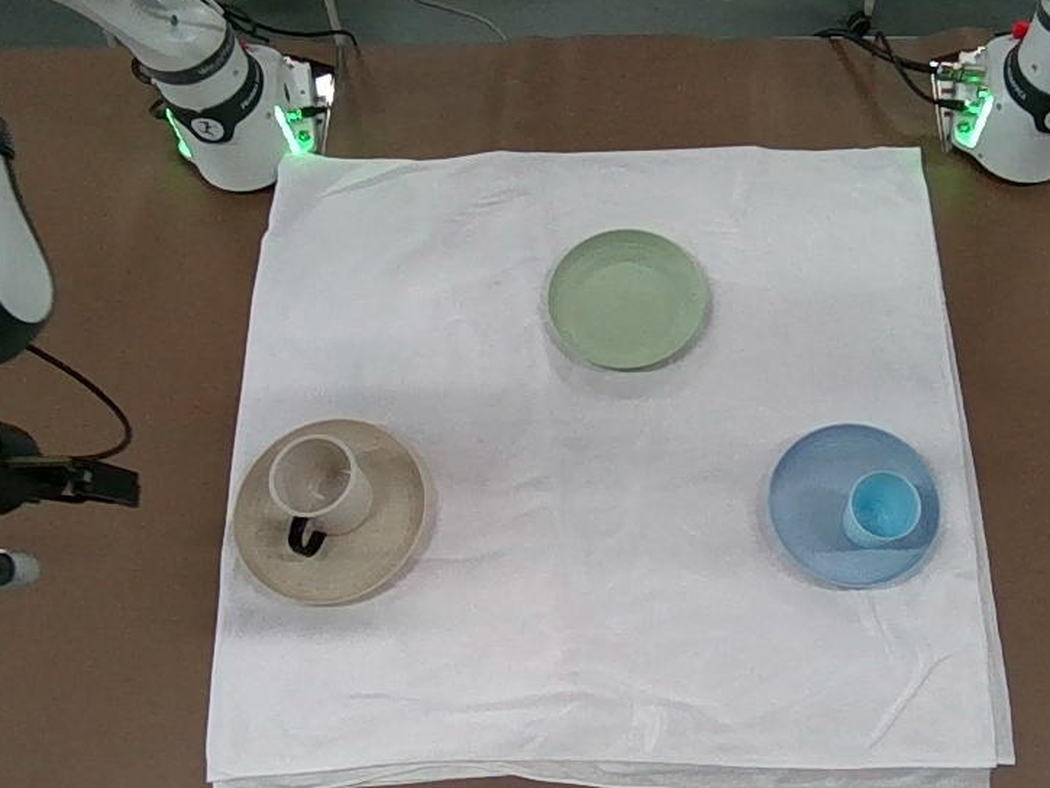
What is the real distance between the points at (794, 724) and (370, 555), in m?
0.512
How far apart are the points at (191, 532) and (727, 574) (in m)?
0.631
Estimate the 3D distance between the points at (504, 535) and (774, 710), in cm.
36.1
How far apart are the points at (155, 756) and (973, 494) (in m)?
0.964
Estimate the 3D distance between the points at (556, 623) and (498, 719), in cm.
12.0
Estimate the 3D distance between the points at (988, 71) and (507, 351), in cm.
73.0
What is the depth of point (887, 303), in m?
1.206
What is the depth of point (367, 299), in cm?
121.9
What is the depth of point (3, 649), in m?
1.081
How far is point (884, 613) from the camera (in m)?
1.066
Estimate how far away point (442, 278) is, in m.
1.225
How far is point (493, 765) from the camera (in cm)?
100.8
